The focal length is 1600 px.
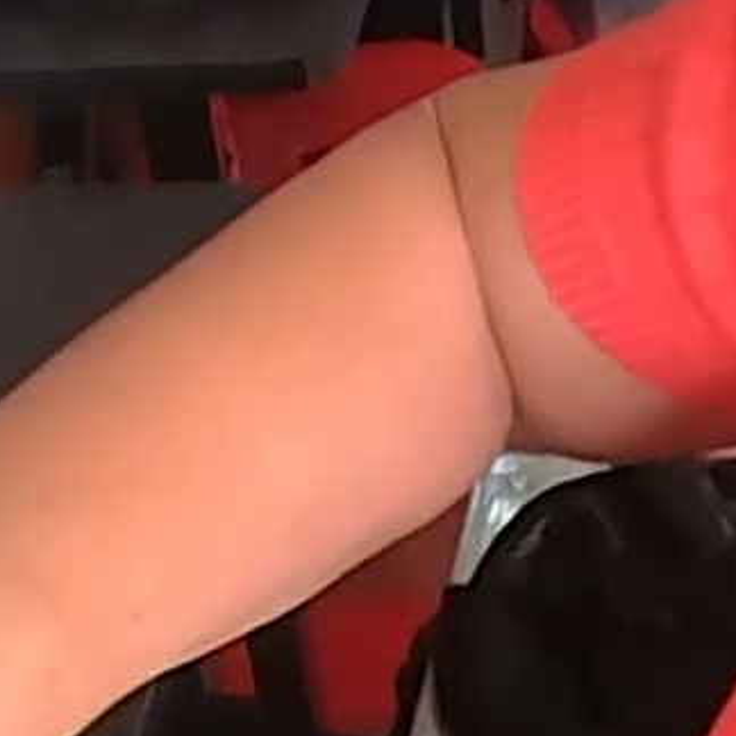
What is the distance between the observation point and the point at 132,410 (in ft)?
1.054

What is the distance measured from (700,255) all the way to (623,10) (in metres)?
1.279

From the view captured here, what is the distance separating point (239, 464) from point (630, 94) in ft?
0.361

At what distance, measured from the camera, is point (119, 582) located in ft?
1.004

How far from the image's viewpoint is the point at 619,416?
1.248 feet

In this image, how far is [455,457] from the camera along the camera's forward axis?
0.378 metres

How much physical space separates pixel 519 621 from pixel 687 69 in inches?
19.00

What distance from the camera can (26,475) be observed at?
30.5 centimetres

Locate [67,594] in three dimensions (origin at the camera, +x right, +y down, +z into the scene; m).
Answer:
(-0.055, 0.041, 0.295)

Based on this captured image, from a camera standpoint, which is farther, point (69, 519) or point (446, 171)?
point (446, 171)

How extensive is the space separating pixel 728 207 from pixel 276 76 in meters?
0.365

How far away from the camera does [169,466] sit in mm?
320

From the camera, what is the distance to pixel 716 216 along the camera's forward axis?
1.021 ft

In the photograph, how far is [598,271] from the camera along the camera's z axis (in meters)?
0.334

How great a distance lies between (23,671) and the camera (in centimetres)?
28.3

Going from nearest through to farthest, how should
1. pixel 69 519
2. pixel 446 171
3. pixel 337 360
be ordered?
pixel 69 519 → pixel 337 360 → pixel 446 171

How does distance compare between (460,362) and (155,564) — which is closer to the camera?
(155,564)

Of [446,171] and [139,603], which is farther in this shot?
[446,171]

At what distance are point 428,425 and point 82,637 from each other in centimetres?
10.0

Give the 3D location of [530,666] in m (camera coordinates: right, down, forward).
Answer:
(0.075, 0.137, 0.769)

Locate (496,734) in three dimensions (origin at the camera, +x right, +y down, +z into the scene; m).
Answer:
(0.059, 0.168, 0.766)

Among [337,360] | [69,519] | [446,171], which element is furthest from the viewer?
[446,171]

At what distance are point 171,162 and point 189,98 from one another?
52mm
